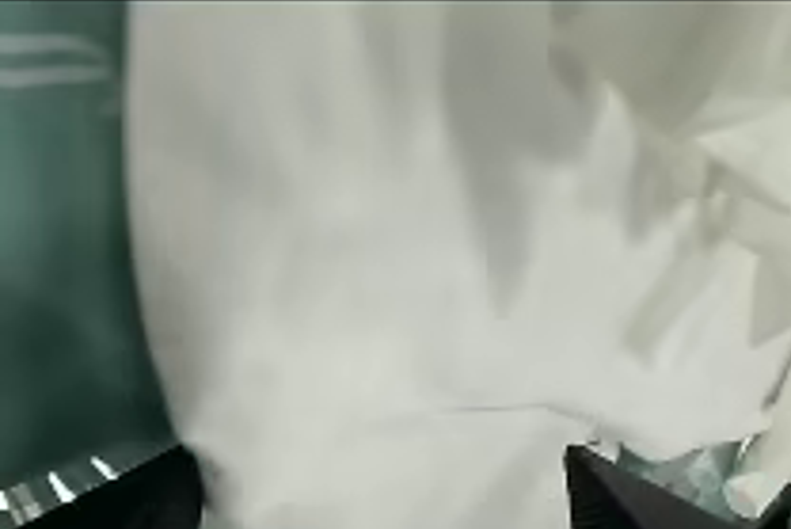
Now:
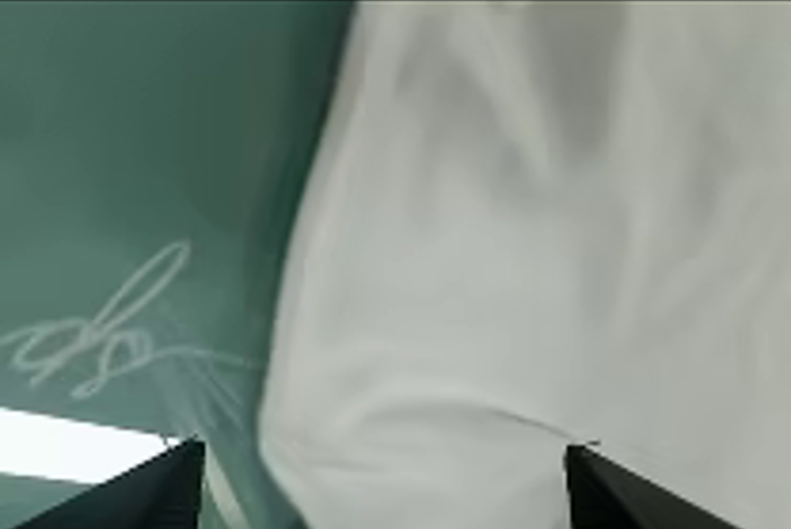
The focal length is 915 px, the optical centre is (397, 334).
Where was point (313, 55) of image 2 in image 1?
out of view
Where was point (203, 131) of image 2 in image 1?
out of view
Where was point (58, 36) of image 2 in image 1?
out of view
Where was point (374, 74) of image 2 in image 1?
out of view
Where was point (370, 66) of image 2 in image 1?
out of view
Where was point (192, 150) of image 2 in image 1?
out of view
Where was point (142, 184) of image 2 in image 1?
out of view
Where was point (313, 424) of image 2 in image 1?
out of view
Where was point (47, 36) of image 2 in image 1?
out of view
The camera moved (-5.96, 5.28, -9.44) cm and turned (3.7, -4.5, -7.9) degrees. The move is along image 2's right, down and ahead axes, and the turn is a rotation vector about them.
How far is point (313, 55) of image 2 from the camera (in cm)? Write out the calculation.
Match in image 1: out of view, so can't triangulate
Depth by eye ≈ 20.6 cm
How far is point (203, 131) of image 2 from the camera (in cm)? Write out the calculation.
Match in image 1: out of view, so can't triangulate
Depth by eye ≈ 19.9 cm
